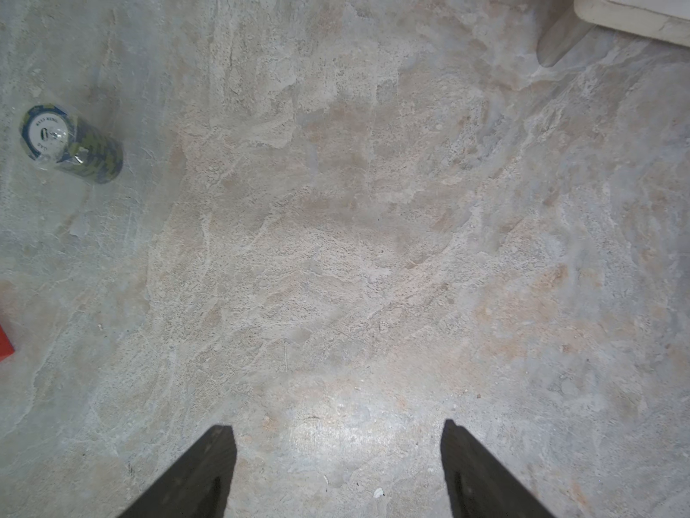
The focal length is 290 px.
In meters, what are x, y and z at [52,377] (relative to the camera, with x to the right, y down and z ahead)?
(-0.241, 0.091, 0.231)

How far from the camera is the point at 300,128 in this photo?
246 mm

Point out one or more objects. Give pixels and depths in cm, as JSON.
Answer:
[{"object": "patterned can", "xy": [72, 143], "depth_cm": 19.5}]

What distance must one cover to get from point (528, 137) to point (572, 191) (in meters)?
0.058

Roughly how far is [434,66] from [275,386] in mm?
286

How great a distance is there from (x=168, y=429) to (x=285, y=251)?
0.554ft

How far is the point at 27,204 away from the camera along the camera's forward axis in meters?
0.234

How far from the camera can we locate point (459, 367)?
246 millimetres

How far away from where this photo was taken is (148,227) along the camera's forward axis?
238mm

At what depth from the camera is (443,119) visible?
25.2 cm

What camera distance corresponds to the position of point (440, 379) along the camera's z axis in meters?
0.245

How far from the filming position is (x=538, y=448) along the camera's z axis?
246mm

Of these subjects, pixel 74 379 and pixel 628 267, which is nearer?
pixel 74 379

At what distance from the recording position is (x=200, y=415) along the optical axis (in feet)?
0.772

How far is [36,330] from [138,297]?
86 mm

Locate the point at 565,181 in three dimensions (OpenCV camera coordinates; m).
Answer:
(0.190, -0.062, 0.254)
